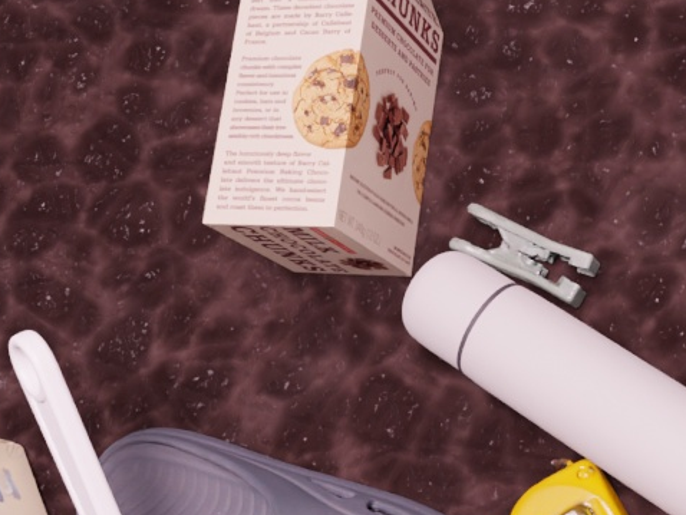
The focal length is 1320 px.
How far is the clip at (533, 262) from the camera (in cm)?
66.2
